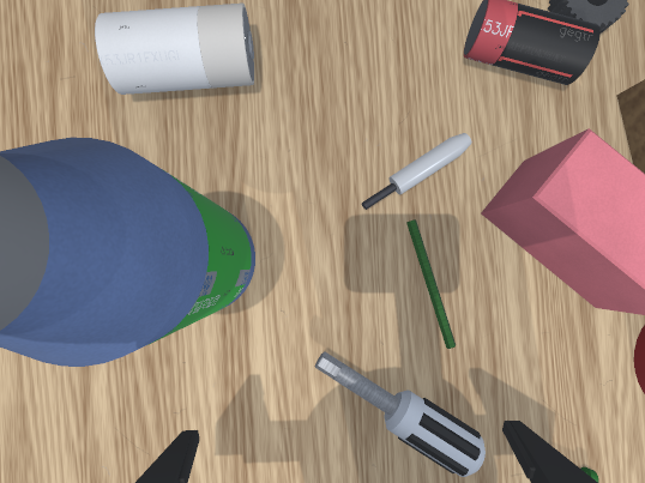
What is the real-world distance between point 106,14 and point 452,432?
0.755 feet

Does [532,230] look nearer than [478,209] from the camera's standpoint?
Yes

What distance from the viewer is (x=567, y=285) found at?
8.13 inches

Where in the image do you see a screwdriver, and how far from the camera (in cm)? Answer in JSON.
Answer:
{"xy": [415, 421], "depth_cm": 18.1}

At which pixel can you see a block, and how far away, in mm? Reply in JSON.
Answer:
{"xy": [602, 228], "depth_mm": 157}

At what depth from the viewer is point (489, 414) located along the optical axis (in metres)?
0.20

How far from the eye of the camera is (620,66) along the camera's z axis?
0.700ft

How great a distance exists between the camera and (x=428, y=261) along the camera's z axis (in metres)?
0.20

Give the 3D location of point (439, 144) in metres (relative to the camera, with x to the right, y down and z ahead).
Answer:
(0.057, -0.047, 0.209)

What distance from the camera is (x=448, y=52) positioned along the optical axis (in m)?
0.21

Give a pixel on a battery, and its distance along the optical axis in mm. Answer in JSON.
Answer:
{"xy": [175, 48], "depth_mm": 176}

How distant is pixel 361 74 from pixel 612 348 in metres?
0.18

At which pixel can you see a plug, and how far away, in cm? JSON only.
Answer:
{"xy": [422, 168], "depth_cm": 19.8}

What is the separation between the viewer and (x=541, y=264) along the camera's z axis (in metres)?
0.21

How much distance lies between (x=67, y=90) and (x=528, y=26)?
0.21 meters

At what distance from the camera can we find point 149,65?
0.18m

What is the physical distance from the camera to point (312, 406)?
0.657 feet

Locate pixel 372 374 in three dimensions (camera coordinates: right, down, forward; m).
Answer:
(0.024, 0.064, 0.202)

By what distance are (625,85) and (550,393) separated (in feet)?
0.51

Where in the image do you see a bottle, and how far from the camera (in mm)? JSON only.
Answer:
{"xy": [98, 257], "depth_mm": 73}
